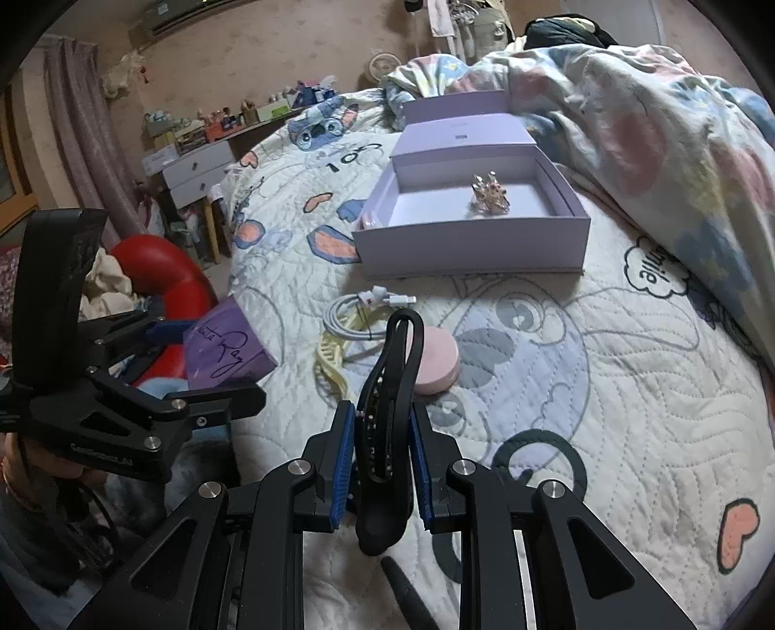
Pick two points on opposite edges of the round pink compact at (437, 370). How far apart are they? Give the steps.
Real size: about 4.7 cm
Edge pixels: (434, 393), (445, 330)
Size in pixels = sqrt((445 - 434)^2 + (393 - 330)^2) = 64 px
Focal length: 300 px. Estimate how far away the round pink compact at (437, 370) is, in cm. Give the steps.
Depth = focal length * real size / size in pixels = 300 * 4.7 / 64 = 22.0 cm
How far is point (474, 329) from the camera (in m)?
0.236
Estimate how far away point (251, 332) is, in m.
0.152
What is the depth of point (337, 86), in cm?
146.4
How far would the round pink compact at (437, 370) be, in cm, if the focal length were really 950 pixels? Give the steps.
Depth = focal length * real size / size in pixels = 950 * 4.7 / 64 = 69.8 cm
